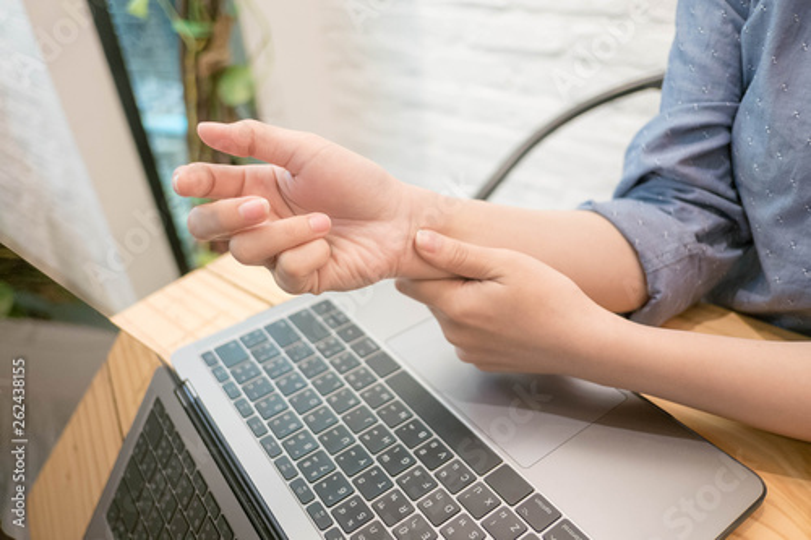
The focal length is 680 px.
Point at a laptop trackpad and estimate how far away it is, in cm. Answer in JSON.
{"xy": [506, 396], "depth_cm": 35.3}
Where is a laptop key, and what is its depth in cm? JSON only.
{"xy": [445, 424], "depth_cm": 33.6}
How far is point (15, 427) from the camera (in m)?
0.27
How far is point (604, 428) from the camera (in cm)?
32.8
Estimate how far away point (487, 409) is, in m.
0.34
